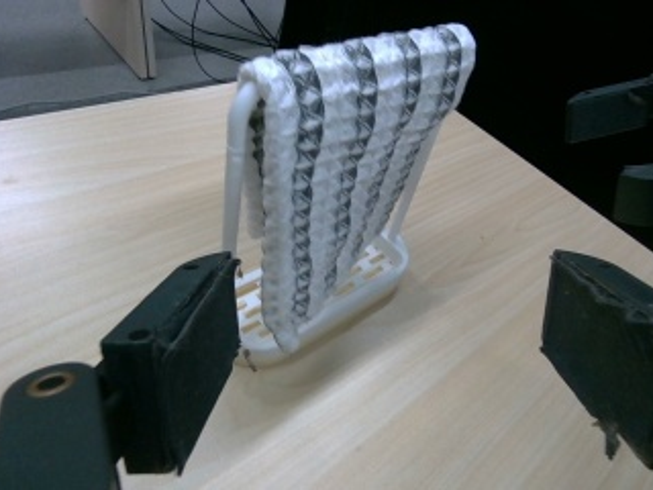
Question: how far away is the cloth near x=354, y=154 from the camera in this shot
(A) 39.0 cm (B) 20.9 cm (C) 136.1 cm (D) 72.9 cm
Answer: B

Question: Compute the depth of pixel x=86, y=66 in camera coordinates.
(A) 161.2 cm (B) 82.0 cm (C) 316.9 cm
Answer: A

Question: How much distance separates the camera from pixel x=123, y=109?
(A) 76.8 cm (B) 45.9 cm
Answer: B

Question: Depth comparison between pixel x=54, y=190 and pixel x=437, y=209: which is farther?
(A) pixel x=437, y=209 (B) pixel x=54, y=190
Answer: A

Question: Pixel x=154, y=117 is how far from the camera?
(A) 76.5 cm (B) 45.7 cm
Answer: B

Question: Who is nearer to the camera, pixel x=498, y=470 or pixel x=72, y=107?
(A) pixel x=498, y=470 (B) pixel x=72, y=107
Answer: A

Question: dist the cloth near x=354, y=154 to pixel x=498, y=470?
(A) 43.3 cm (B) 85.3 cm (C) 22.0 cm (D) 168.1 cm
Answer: C

